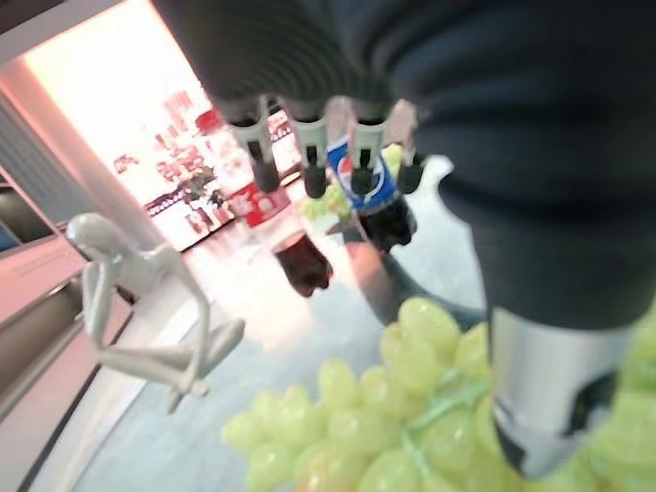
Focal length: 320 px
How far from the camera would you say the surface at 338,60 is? 70 mm
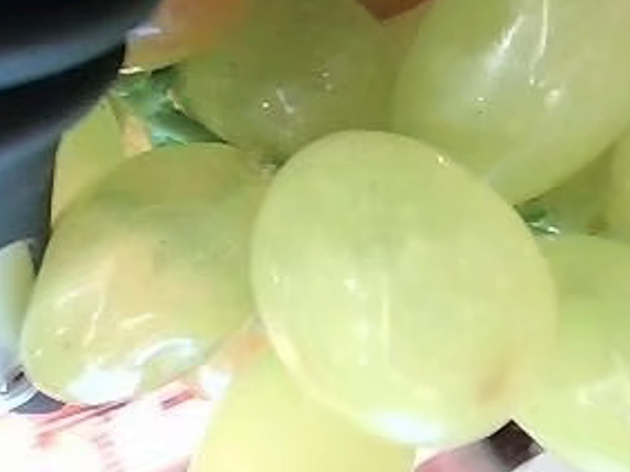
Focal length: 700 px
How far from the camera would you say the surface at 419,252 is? 67 mm
